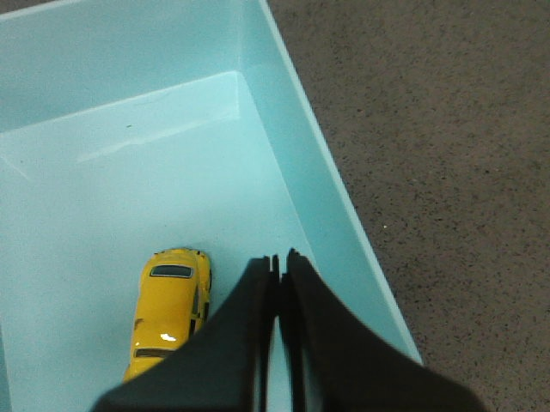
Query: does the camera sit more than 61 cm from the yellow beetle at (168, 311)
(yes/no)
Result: No
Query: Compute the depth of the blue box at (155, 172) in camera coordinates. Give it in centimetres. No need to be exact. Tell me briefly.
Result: The camera sees the blue box at (155, 172) at a depth of 33 cm.
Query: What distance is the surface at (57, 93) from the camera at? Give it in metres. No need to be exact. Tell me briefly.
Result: Along the camera's viewing axis, the surface at (57, 93) is 0.32 m out.
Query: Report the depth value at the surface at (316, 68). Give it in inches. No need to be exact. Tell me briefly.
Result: Along the camera's viewing axis, the surface at (316, 68) is 15 in out.
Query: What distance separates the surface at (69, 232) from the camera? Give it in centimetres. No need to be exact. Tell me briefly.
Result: In this image, the depth of the surface at (69, 232) is roughly 31 cm.
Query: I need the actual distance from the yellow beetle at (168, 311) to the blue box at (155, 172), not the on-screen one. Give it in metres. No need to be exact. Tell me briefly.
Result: The yellow beetle at (168, 311) and the blue box at (155, 172) are 0.12 m apart.
